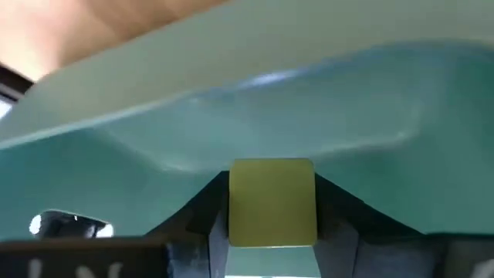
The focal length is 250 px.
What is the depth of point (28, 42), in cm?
10.7
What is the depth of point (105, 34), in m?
0.100
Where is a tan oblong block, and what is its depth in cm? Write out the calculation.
Pixel: (272, 209)
Edges: (271, 159), (273, 247)
Size in pixels = √((273 - 271)² + (247 - 159)²) = 88 px
Physical size ≈ 2.9 cm
Depth = focal length · physical size / size in pixels = 250 · 2.9 / 88 = 8.2 cm
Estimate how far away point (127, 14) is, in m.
0.091
